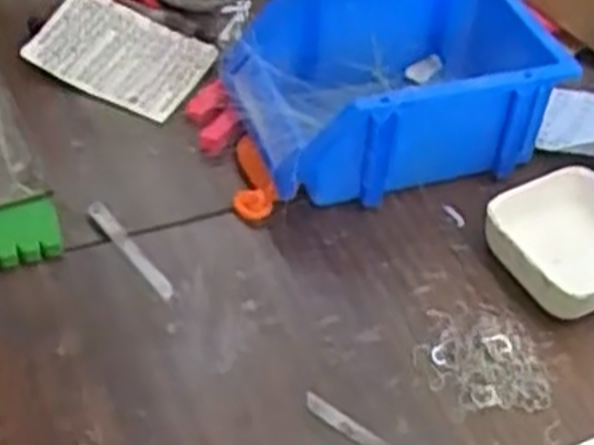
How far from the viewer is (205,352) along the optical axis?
0.505 metres

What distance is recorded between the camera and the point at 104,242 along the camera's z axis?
1.813ft

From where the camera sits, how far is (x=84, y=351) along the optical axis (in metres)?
0.502

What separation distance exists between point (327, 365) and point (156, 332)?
0.089 metres

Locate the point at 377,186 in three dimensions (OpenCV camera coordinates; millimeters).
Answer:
(47, -21, 582)

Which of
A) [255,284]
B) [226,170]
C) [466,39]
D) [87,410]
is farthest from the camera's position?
[466,39]

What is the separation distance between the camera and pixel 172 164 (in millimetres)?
615

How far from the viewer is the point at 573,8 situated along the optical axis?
29.08 inches

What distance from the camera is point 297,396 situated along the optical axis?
48.8cm

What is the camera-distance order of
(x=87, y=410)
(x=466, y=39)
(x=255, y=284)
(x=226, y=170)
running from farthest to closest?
(x=466, y=39)
(x=226, y=170)
(x=255, y=284)
(x=87, y=410)

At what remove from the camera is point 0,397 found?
0.483m

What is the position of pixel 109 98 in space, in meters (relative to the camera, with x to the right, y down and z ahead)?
(-0.118, -0.079, 0.642)

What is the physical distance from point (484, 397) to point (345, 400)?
7.2cm

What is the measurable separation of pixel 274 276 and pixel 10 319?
13.9cm

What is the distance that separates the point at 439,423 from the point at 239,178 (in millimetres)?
206

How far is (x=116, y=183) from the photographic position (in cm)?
59.5

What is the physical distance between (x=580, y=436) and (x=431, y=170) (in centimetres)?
19.0

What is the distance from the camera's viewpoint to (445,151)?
1.934ft

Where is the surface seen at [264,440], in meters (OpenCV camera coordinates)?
(-0.015, 0.103, 0.469)

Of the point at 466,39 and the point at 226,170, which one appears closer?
the point at 226,170

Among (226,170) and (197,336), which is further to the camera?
(226,170)

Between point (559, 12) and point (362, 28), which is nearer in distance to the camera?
point (362, 28)

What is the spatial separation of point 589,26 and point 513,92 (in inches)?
8.22
